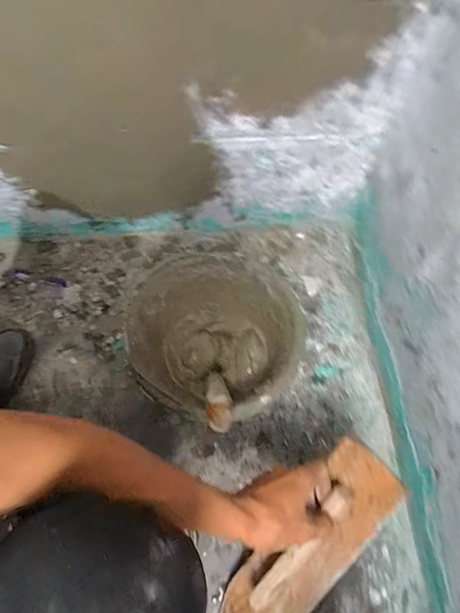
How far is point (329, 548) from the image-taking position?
0.501 meters

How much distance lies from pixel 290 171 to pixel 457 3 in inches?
12.83

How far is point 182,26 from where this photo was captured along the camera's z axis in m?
0.601

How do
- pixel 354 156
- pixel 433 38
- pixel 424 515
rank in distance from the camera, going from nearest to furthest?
pixel 433 38 → pixel 424 515 → pixel 354 156

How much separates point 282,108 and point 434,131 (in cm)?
22.3

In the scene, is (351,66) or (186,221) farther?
(186,221)

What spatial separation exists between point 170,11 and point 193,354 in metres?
0.529

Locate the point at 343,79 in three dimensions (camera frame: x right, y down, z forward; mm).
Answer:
(166, -332, 582)

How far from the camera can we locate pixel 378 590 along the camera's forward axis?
615 mm

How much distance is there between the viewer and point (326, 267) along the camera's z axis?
0.866 meters

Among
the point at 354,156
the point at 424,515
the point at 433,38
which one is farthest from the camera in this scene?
the point at 354,156

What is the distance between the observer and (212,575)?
0.612 metres

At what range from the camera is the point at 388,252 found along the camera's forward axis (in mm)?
716

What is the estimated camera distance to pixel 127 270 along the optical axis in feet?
2.815

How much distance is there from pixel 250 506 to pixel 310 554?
0.178 m

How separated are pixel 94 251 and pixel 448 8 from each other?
2.374 ft

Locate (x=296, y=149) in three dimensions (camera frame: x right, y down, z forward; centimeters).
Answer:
(11.7, -27.5, 69.6)

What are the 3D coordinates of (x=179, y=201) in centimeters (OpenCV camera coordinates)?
(-10.3, -21.5, 81.6)

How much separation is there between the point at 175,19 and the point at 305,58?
201 mm

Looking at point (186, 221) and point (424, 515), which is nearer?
point (424, 515)

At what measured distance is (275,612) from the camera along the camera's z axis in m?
0.518

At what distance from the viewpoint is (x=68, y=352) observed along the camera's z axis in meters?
0.769

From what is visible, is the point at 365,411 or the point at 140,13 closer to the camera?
the point at 140,13
